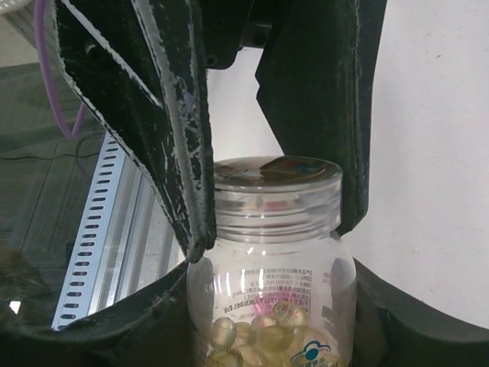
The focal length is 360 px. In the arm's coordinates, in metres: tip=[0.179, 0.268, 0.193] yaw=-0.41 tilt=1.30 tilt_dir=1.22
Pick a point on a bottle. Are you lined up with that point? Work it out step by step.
Bottle: at (272, 293)
Where the gripper would land, going straight down: (273, 257)
Offset right in the picture ≈ 0.012 m
Offset up in the picture ≈ -0.027 m
Picture right, in the arm's axes = (cos(yaw), sin(yaw)) = (cos(-0.41), sin(-0.41)) = (0.917, -0.399)
Picture up, in the arm's axes = (-sin(yaw), cos(yaw)) = (0.399, 0.917)
Move = offset right * picture right + offset up * picture up = 0.012 * (0.917, -0.399) + (-0.027) * (0.399, 0.917) = (0.000, -0.030) m
Target = tip + move = (0.179, 0.268) + (0.000, -0.030) = (0.179, 0.238) m
Distance to move = sqrt(0.000^2 + (-0.030)^2) = 0.030 m
Lined up (within 0.02 m)? 0.030 >= 0.02, so no
